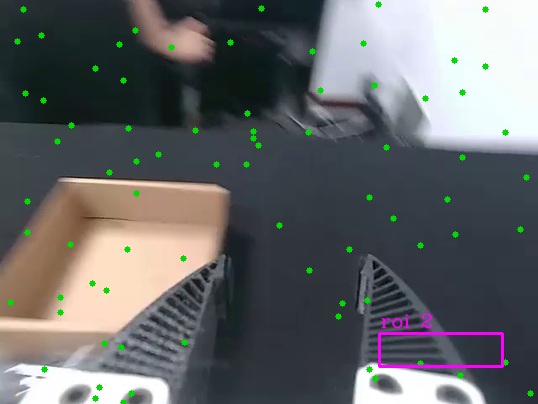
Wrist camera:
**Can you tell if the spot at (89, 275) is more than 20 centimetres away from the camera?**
Yes.

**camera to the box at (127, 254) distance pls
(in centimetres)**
35.7

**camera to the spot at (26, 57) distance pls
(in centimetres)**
67.5

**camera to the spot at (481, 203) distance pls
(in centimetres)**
41.5

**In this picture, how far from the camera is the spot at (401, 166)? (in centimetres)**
45.1

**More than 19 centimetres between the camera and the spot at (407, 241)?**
Yes.

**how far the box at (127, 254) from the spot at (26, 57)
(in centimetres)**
52.6

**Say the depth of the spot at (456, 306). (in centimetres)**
33.2

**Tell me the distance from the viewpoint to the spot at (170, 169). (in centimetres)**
43.6

